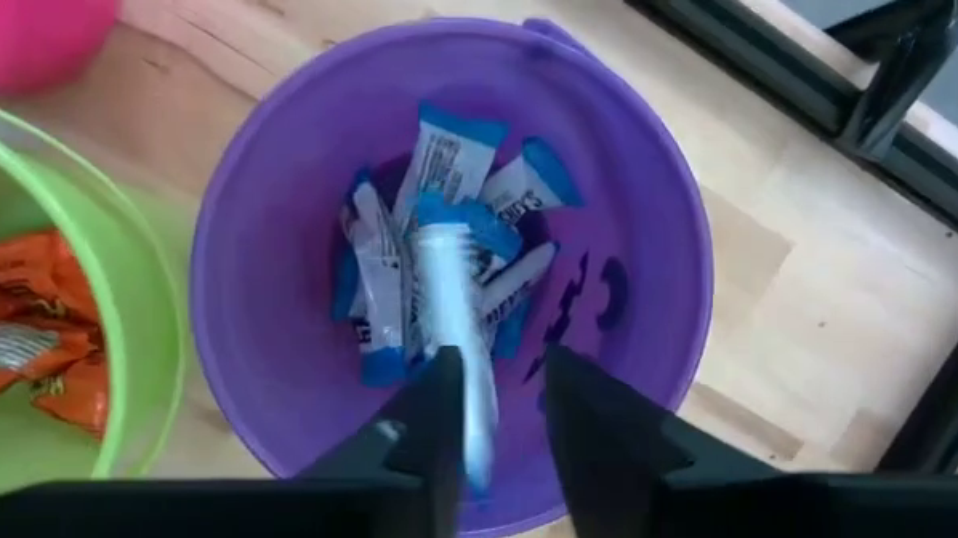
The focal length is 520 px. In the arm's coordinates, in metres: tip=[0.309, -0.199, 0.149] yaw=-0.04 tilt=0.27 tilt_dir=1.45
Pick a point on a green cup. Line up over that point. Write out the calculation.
Green cup: pixel (32, 189)
Going straight down, the gripper lands at: (485, 304)
Error right in the picture ~ -0.121 m
Error up in the picture ~ 0.040 m
Picture right, in the arm's axes = (cos(yaw), sin(yaw)) = (cos(-0.04), sin(-0.04)) = (0.999, -0.040)
Picture up, in the arm's axes = (-sin(yaw), cos(yaw)) = (0.040, 0.999)
Move = error right * picture right + error up * picture up = -0.121 * (0.999, -0.040) + 0.040 * (0.040, 0.999) = (-0.119, 0.045) m
New position = tip + move = (0.309, -0.199) + (-0.119, 0.045) = (0.190, -0.154) m
Distance to move = sqrt((-0.119)**2 + 0.045**2) = 0.127 m
Lined up before the move (within 0.02 m)? 0.127 >= 0.02, so no
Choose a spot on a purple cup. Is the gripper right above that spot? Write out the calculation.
Purple cup: pixel (620, 306)
Going straight down, the gripper lands at: (485, 304)
Error right in the picture ~ 0.049 m
Error up in the picture ~ 0.002 m
Picture right, in the arm's axes = (cos(yaw), sin(yaw)) = (cos(-0.04), sin(-0.04)) = (0.999, -0.040)
Picture up, in the arm's axes = (-sin(yaw), cos(yaw)) = (0.040, 0.999)
Move = error right * picture right + error up * picture up = 0.049 * (0.999, -0.040) + 0.002 * (0.040, 0.999) = (0.049, 0.000) m
New position = tip + move = (0.309, -0.199) + (0.049, 0.000) = (0.358, -0.199) m
Distance to move = sqrt(0.049**2 + 0.000**2) = 0.049 m
Lined up (within 0.02 m)? 0.049 >= 0.02, so no
